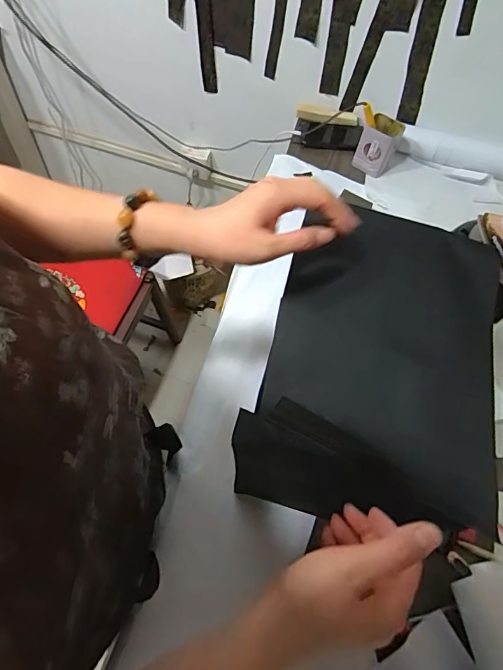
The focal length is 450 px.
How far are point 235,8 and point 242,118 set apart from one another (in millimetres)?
264

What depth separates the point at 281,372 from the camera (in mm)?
435

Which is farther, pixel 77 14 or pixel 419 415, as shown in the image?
pixel 77 14

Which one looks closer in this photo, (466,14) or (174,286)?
(466,14)

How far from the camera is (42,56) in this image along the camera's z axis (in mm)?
1183

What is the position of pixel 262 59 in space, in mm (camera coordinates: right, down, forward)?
(25, -651, 988)

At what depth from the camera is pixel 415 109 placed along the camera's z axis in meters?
0.98

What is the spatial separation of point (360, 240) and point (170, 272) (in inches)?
36.12

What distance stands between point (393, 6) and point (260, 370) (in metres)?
0.75

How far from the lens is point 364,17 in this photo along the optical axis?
0.85 m

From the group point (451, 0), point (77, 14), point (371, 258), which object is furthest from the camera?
point (77, 14)

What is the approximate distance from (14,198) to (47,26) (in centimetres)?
101.6

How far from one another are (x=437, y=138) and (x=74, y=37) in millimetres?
947

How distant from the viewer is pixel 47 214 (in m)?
0.39

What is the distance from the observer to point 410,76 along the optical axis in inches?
36.11

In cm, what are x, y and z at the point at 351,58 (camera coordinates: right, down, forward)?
(22.0, -60.9, 92.1)

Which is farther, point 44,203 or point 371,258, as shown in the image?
point 371,258

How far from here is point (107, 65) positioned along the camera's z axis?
112.7cm

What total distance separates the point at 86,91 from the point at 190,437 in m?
1.11

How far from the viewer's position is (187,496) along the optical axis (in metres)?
0.68

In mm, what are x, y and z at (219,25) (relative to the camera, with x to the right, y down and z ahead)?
(-72, -714, 957)

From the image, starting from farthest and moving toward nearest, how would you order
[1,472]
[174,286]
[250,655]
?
1. [174,286]
2. [250,655]
3. [1,472]

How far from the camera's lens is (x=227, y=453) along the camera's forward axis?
2.289 ft
